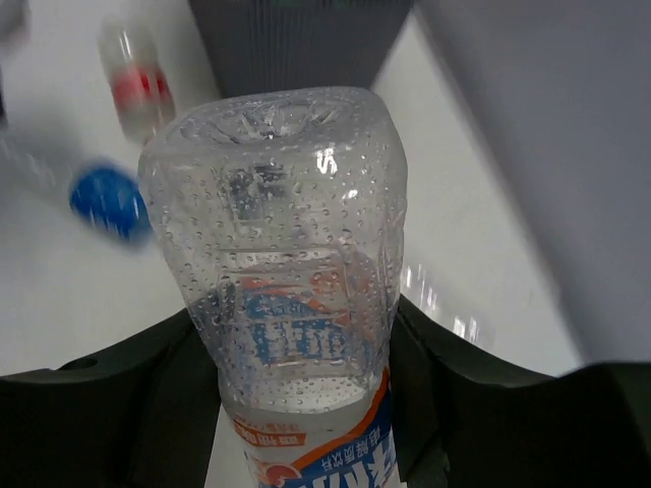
- pixel 524,283 camera range (centimeters): 49.8
- est. distance pixel 406,85 to pixel 543,181 (centimeters): 22.1
- pixel 54,209 camera range (centimeters): 44.5
